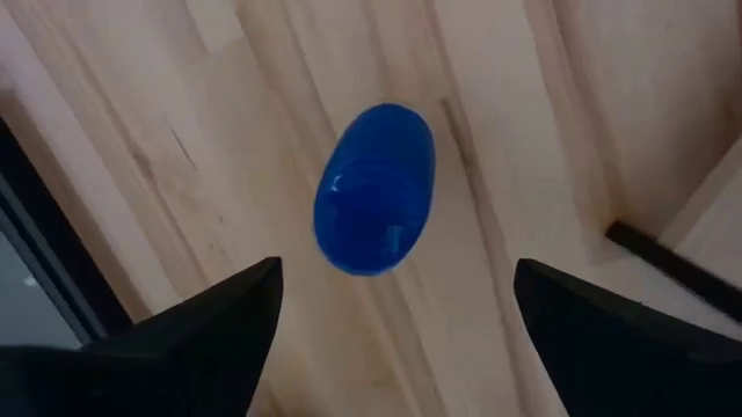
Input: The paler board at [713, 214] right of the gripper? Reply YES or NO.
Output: YES
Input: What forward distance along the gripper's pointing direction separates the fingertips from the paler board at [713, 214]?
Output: ~6.0cm
